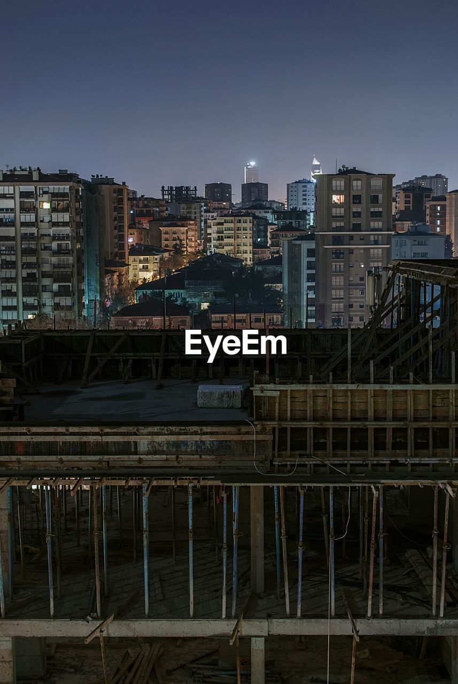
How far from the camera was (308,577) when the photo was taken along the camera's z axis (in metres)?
22.8

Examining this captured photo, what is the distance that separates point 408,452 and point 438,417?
1203mm

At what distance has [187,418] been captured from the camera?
2423 centimetres

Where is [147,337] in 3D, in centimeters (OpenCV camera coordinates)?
(-324, -18, 3362)

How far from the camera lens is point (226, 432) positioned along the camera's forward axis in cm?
2078

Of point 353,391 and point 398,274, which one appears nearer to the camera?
point 353,391

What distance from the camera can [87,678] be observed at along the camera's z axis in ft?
71.1

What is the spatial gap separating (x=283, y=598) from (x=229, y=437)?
436cm

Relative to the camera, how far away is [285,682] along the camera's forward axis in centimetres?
2112

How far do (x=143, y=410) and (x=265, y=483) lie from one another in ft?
22.0

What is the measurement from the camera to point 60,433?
67.7ft

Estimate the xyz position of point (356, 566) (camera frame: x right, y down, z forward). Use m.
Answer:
(3.55, 6.23, 23.58)

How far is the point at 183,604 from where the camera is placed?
21219 mm

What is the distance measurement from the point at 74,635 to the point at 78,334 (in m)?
15.4

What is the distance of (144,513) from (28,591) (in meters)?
5.05

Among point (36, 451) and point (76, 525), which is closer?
point (36, 451)

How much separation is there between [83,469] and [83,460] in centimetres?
25

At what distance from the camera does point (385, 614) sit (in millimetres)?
20328

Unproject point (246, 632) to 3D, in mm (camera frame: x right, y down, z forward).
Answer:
(416, 6853, 20016)

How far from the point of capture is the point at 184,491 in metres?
32.5

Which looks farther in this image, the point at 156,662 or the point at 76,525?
the point at 76,525
